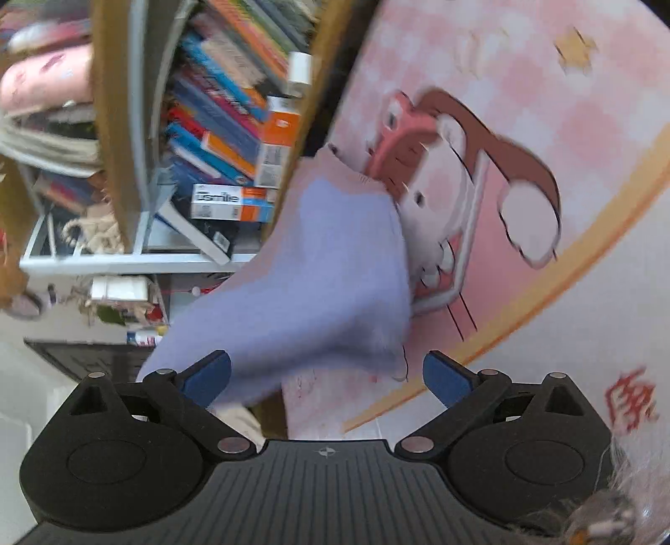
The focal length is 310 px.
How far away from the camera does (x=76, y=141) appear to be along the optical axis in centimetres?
29.3

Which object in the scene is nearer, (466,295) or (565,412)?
(565,412)

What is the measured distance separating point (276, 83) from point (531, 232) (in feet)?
1.34

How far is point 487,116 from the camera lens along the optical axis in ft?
0.54

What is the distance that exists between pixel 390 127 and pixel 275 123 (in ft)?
0.72

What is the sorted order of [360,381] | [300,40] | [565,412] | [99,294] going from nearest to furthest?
[565,412], [360,381], [300,40], [99,294]

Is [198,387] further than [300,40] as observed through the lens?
No

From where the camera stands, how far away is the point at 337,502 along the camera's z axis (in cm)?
4.2

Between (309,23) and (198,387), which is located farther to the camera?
(309,23)

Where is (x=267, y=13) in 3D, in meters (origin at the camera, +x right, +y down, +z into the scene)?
(-0.076, -0.359, 0.304)

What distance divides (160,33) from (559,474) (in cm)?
64.9

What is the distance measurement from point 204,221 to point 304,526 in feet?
2.04

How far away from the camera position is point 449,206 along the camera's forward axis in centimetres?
20.0

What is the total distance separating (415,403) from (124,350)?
1865 mm

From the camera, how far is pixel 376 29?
0.883 feet

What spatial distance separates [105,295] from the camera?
57.7cm

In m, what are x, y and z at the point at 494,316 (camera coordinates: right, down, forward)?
(0.099, 0.021, 0.162)

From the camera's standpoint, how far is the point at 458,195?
0.630ft

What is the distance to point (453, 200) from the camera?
197mm

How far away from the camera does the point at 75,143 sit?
11.45 inches

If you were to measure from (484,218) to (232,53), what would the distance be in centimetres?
41.1

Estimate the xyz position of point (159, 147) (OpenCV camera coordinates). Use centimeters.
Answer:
(-28.1, -22.7, 44.9)

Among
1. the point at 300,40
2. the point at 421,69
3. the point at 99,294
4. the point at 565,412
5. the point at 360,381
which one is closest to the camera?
the point at 565,412
